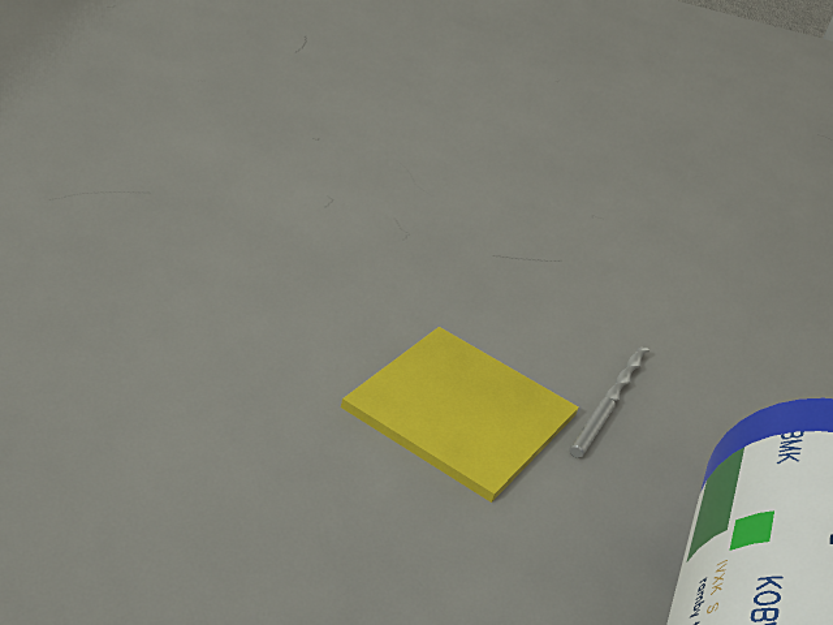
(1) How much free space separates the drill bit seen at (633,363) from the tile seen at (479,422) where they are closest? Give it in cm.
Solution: 0.5
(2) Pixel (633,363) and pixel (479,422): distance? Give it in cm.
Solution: 7.1
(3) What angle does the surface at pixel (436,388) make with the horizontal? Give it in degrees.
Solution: 0
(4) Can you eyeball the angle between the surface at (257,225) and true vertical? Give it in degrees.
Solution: 90
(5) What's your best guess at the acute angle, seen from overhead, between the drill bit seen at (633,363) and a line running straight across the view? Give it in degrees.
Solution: 62
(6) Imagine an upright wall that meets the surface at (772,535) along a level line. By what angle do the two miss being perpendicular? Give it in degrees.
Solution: 40
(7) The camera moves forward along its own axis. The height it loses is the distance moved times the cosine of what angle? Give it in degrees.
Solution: 55
